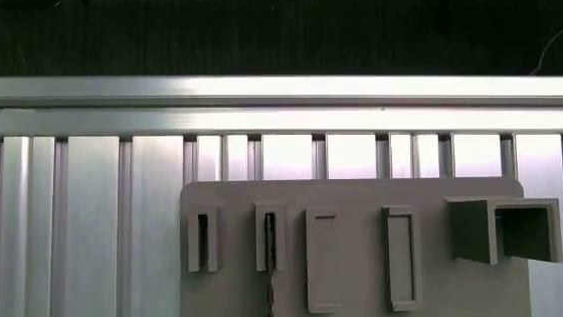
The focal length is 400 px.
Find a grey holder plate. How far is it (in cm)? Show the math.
Pixel: (410, 294)
Edges: (181, 298), (529, 298)
Apparent span = 529 - 181 = 348 px
Physical span: about 20.7 cm
Distance from the camera = focal length * physical span / apparent span = 400 * 20.7 / 348 = 23.8 cm
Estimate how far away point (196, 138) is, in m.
0.246
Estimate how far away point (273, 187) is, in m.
0.237
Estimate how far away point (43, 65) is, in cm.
104.4
